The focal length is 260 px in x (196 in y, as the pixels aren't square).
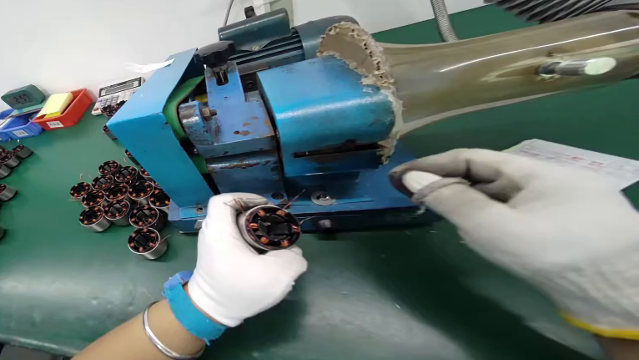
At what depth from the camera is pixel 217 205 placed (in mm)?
215

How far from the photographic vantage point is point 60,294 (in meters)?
0.259

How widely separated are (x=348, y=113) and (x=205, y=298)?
21.3cm

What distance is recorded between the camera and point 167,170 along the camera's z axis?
0.754 ft

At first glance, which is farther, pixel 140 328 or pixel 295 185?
pixel 295 185

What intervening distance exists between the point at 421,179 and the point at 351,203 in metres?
0.104

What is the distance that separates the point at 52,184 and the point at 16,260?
9.28 inches

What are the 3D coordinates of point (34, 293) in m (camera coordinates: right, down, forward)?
(-0.355, 0.228, 0.252)

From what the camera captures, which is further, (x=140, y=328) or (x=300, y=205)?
(x=300, y=205)

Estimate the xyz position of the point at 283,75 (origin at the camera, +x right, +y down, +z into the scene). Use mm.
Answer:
(-26, -137, 281)

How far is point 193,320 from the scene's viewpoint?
0.200 meters

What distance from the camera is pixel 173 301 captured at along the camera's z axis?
0.210m

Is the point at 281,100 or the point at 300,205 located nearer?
the point at 281,100

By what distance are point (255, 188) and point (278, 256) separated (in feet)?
0.376

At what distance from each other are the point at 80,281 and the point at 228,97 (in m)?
0.375

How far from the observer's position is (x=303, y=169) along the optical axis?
276mm

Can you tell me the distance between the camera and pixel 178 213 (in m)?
0.303

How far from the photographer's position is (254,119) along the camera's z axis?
245 millimetres

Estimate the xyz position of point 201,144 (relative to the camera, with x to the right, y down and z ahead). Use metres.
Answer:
(-0.087, -0.039, 0.220)

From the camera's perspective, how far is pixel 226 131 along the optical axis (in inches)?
9.29

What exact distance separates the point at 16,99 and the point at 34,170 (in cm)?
40.4
